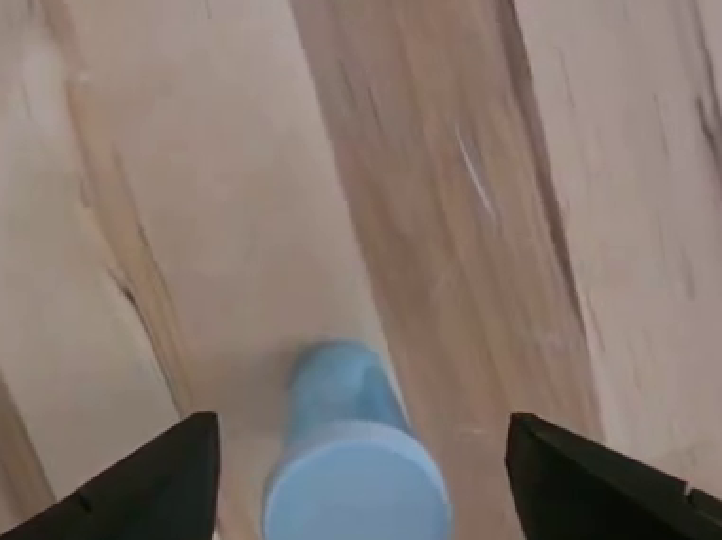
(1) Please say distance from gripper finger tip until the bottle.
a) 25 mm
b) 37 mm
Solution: a) 25 mm
